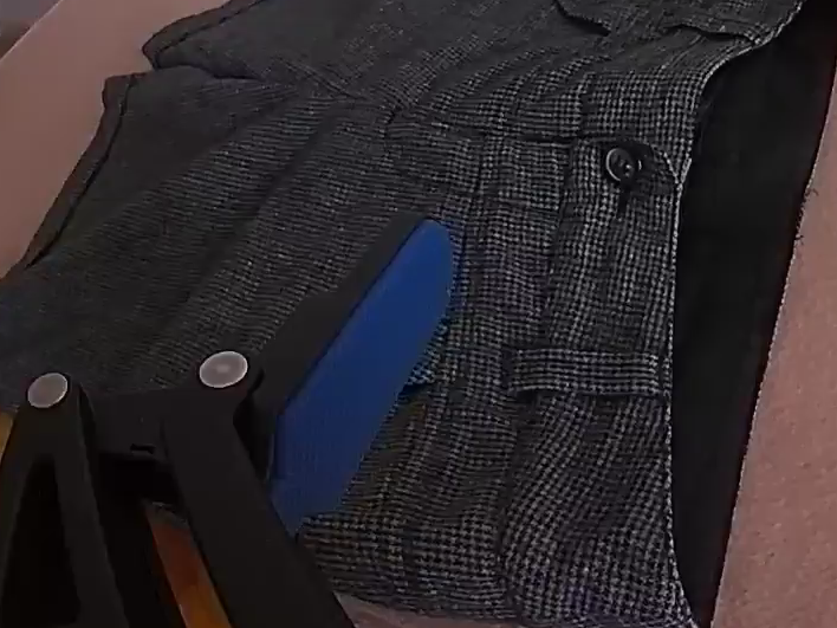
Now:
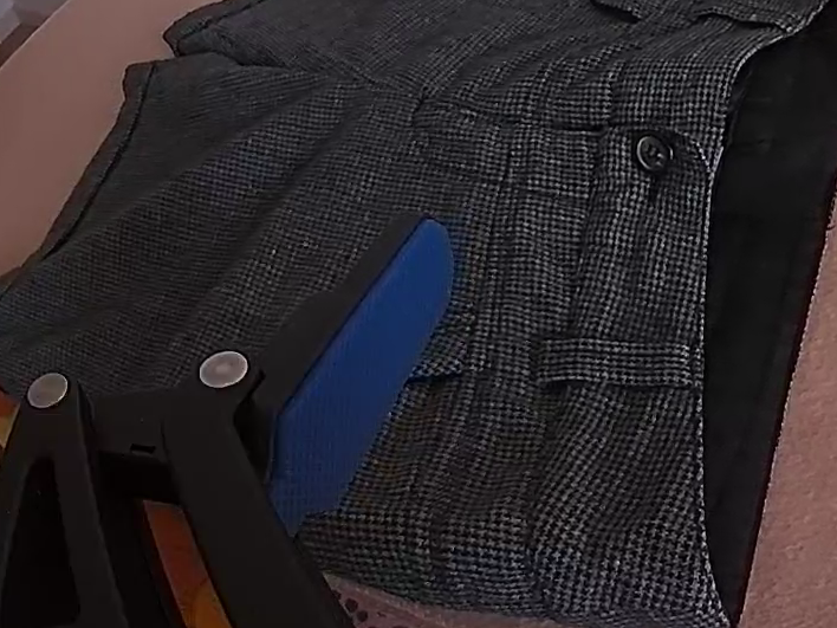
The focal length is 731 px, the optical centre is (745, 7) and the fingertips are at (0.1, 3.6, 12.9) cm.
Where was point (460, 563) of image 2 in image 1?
[432, 569]
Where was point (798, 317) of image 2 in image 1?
[766, 327]
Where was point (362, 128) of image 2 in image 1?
[336, 139]
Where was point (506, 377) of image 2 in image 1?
[477, 387]
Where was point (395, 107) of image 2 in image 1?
[369, 119]
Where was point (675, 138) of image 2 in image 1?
[644, 150]
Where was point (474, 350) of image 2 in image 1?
[447, 360]
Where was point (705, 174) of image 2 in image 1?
[673, 185]
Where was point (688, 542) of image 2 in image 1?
[656, 549]
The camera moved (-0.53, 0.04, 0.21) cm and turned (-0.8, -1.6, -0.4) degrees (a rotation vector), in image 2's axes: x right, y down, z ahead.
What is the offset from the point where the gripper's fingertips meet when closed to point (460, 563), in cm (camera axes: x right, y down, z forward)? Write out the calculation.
In image 1: (432, 569)
Lens distortion: too large to triangulate
Depth ≈ 14.8 cm
Right of the camera ≈ -8.0 cm
Down from the camera ≈ 15.5 cm
Offset = (right, down, depth) − fingertips = (-8.0, 15.5, 14.8) − (0.1, 3.6, 12.9) = (-8.1, 11.9, 1.9) cm
Would the fingertips close on that exact spot? no
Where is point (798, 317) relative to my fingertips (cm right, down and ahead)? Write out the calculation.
In image 1: (766, 327)
Lens distortion: too large to triangulate
Depth ≈ 24.1 cm
Right of the camera ≈ 1.9 cm
Down from the camera ≈ 10.9 cm
Offset = (right, down, depth) − fingertips = (1.9, 10.9, 24.1) − (0.1, 3.6, 12.9) = (1.8, 7.3, 11.2) cm
Would the fingertips close on that exact spot? no
